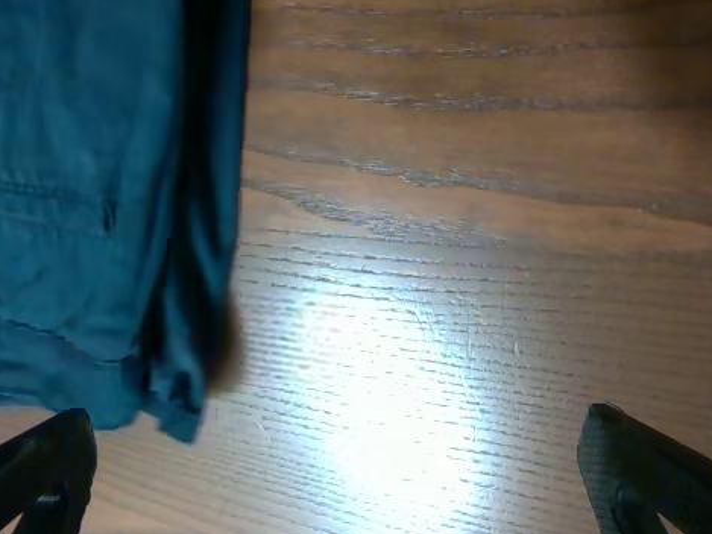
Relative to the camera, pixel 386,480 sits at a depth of 218 millimeters.
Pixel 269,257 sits 201 millimeters from the camera.
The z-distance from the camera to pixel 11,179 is 206 millimeters.
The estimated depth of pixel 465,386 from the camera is 195 millimeters.
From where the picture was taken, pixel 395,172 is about 178 millimeters away.
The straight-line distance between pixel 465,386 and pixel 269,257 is 93 millimeters.
